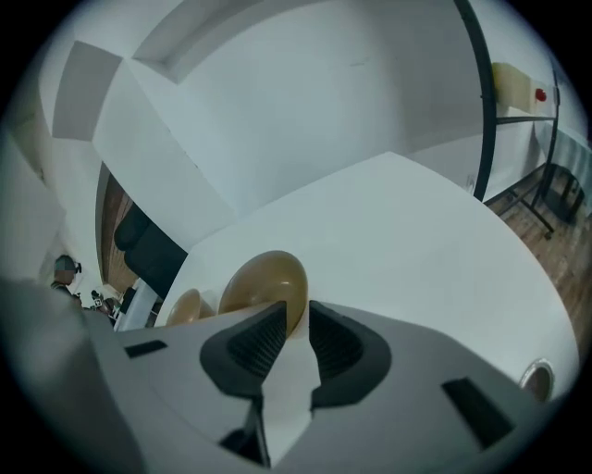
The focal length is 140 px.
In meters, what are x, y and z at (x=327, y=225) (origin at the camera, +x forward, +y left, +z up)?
(0.240, -0.058, 0.015)

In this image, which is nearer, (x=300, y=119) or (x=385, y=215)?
(x=385, y=215)

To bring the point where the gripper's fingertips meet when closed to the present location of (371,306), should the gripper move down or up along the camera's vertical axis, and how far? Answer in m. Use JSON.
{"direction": "down", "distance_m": 0.023}

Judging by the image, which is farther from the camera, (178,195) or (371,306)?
(178,195)

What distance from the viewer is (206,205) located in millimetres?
424

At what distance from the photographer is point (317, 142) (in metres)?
0.44

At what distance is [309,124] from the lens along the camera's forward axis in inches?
15.63

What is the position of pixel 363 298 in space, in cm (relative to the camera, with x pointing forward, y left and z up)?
(13.5, -7.4, -7.0)

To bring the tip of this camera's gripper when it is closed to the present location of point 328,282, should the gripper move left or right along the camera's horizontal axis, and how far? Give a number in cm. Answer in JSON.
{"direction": "right", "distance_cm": 5.0}

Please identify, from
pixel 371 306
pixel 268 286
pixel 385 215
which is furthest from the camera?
pixel 385 215

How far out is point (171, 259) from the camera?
25.29 inches

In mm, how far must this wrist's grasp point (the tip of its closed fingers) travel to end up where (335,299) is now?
73

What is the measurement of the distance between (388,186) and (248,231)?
0.34 metres

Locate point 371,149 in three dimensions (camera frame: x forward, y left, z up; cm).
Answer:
(46.2, -30.2, 33.3)

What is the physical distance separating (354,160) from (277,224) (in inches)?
16.71

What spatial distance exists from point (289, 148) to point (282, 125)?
0.07 m

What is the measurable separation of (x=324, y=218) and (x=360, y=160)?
1.353 ft

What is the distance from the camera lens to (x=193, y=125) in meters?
0.27

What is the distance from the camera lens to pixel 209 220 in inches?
18.29

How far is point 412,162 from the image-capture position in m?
0.24

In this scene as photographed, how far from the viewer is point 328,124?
410 millimetres

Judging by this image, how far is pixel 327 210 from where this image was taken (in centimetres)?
26.9

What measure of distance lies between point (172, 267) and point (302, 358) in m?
0.90

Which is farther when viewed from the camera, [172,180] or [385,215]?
[172,180]

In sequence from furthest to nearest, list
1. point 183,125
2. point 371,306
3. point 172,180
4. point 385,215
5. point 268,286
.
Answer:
point 172,180
point 183,125
point 385,215
point 268,286
point 371,306

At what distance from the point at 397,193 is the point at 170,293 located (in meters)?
0.67

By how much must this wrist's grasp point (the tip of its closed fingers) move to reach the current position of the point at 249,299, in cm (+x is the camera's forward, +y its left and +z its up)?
(5.1, 4.8, -2.7)
